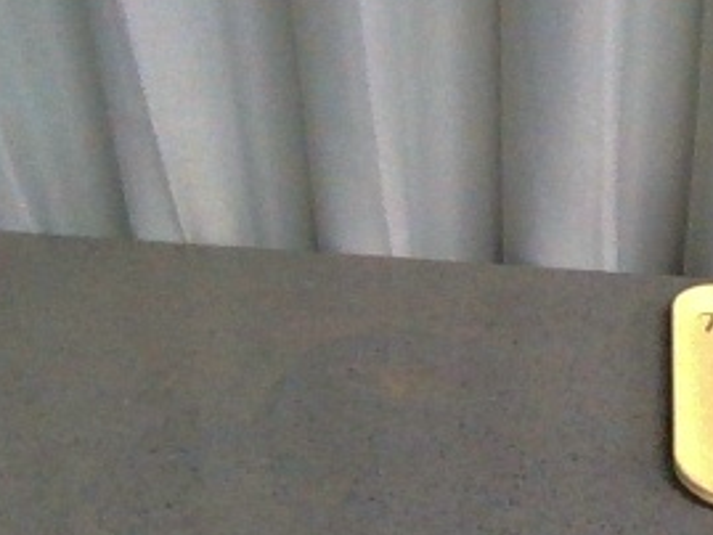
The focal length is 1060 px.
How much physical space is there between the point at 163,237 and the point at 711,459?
1.424 feet

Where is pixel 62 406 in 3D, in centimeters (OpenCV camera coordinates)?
(-16.2, 7.9, 61.4)

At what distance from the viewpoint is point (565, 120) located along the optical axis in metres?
0.679

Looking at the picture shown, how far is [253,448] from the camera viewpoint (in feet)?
1.840

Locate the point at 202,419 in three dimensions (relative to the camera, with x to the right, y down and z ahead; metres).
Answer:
(-0.083, 0.084, 0.592)

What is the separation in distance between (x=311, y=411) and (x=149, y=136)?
0.789 ft

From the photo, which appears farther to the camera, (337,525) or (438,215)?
(438,215)

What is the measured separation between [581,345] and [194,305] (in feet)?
0.847

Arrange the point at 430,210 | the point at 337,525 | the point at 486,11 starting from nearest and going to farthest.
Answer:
the point at 337,525
the point at 486,11
the point at 430,210

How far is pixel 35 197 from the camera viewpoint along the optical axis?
819mm

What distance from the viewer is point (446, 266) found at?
765mm

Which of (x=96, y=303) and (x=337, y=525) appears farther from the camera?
(x=96, y=303)

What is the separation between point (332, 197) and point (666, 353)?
0.825 ft

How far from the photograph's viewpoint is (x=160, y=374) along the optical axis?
0.639 meters

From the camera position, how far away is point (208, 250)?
80.5 cm

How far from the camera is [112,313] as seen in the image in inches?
28.32

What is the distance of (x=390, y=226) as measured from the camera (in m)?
0.739

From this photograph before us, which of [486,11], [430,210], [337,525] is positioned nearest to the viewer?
[337,525]

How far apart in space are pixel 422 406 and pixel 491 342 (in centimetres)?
8.6

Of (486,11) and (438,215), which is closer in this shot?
(486,11)

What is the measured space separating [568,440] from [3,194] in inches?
18.46

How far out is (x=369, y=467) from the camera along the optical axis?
1.765 ft

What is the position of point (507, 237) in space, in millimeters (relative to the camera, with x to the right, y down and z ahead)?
(106, -21, 741)
